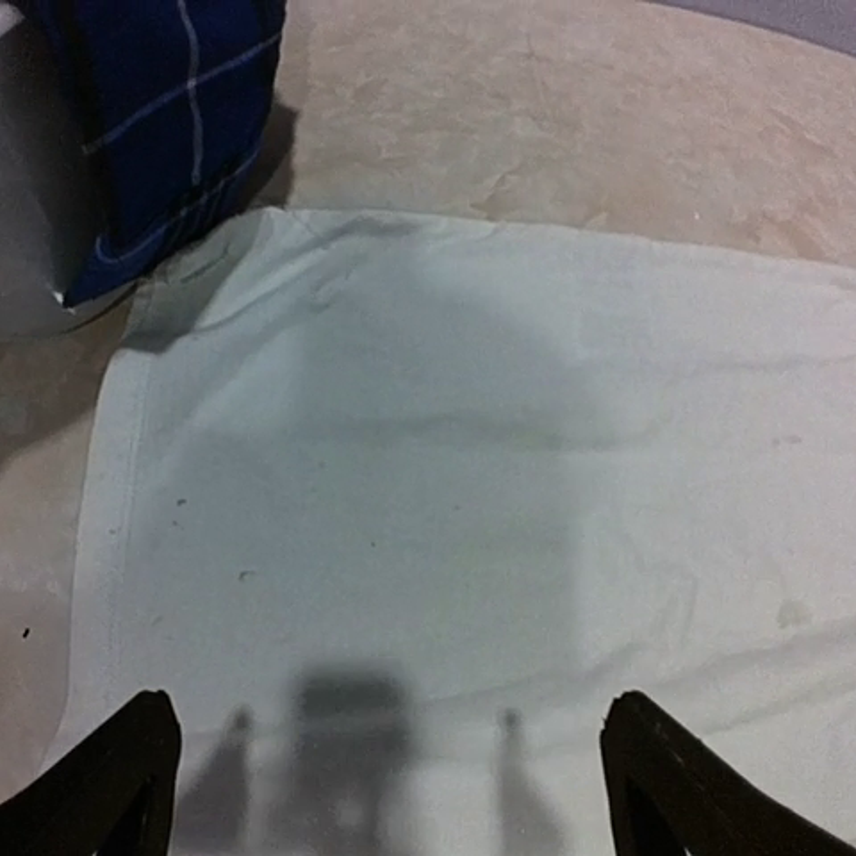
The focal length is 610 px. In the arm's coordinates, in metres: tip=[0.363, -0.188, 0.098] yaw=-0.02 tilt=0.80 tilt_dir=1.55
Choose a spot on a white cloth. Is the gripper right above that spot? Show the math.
White cloth: at (453, 468)
Spot straight below the gripper: (390, 689)
Gap right in the picture ≈ 0.023 m
Gap up in the picture ≈ 0.074 m
Picture right, in the arm's axes = (cos(yaw), sin(yaw)) = (cos(-0.02), sin(-0.02)) = (1.000, -0.020)
Picture up, in the arm's axes = (-sin(yaw), cos(yaw)) = (0.020, 1.000)
Move = gap right × picture right + gap up × picture up = 0.023 × (1.000, -0.020) + 0.074 × (0.020, 1.000) = (0.024, 0.074) m
New position = tip + move = (0.363, -0.188) + (0.024, 0.074) = (0.387, -0.114) m
Distance to move = √(0.024² + 0.074²) = 0.078 m
Lined up (within 0.02 m)? 0.078 ≥ 0.02, so no
